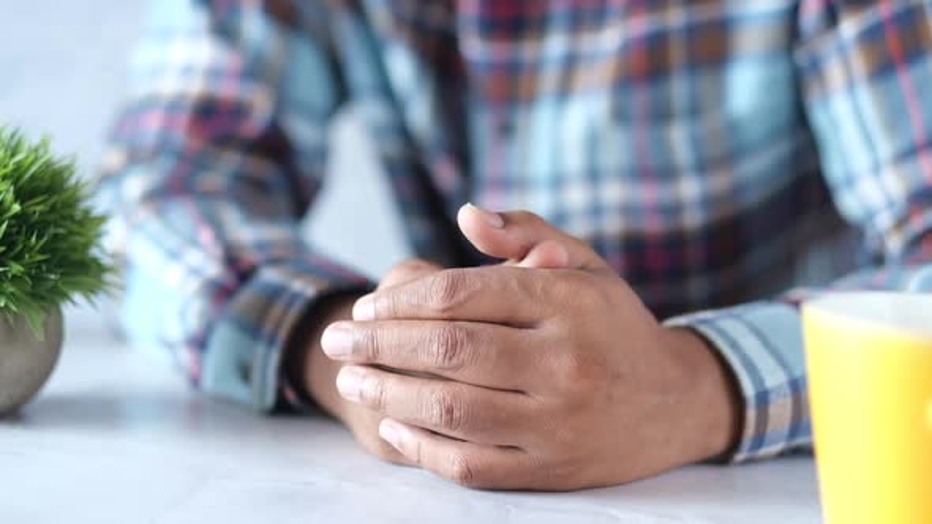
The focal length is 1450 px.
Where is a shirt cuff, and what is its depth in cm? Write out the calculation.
Pixel: (266, 329)
Edge pixels: (215, 393), (318, 264)
Span in the image = √((318 - 215)² + (393 - 264)²) = 165 px
Physical span ≈ 7.5 cm
Depth = focal length × physical span / span in the image = 1450 × 7.5 / 165 = 65.9 cm
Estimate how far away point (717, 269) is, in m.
0.874
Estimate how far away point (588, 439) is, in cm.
53.6
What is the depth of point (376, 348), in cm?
54.6
